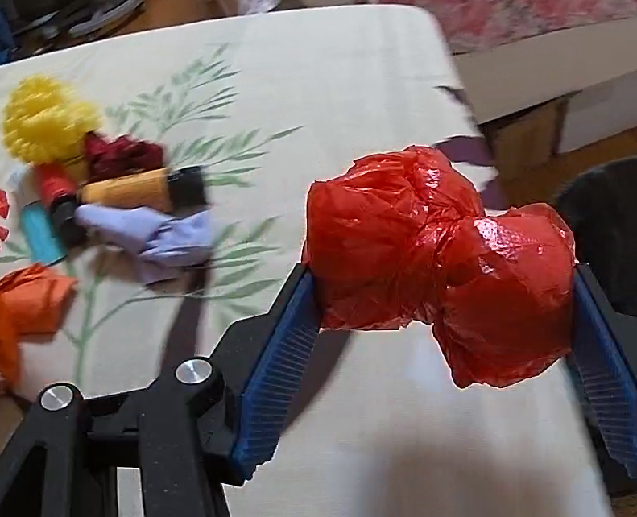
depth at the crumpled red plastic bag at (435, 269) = 11.1 centimetres.
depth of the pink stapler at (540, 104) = Can't see any pink stapler.
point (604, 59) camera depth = 89.5 centimetres.
